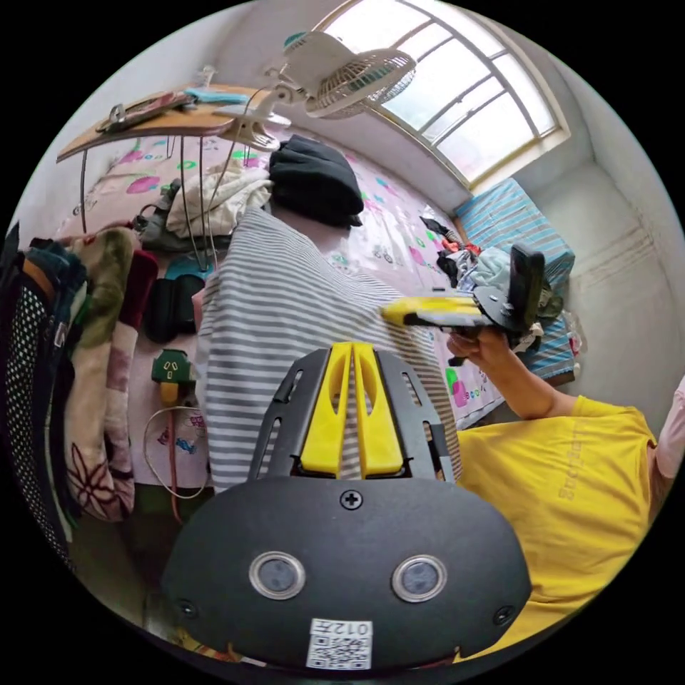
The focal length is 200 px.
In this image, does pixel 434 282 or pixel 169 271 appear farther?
pixel 434 282

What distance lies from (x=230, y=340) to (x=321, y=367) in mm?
83

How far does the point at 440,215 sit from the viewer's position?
1.77 metres

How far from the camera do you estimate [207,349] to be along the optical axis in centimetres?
14.1

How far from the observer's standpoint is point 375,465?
0.06m

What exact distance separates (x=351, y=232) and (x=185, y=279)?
0.72m

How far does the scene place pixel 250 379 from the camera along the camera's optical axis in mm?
136

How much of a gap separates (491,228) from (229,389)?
8.551 feet

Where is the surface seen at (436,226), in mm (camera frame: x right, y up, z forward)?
(831, 1091, 1510)

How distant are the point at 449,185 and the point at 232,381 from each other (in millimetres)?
2727

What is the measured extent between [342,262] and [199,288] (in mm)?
516

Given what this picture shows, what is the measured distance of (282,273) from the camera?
0.18m

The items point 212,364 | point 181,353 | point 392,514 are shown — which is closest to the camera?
point 392,514

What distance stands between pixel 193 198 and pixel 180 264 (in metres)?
0.18

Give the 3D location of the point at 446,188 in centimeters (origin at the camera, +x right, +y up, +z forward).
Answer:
(117.0, 181.9, 169.4)

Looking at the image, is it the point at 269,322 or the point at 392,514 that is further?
the point at 269,322

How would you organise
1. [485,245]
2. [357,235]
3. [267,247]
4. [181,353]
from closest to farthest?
[267,247], [181,353], [357,235], [485,245]

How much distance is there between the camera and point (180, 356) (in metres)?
0.35

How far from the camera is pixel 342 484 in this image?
5.1 cm

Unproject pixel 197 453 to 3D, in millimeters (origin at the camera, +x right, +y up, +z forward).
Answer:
(-314, -226, 328)

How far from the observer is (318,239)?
0.72m

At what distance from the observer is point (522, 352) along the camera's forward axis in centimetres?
140.8

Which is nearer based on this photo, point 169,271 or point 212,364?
point 212,364
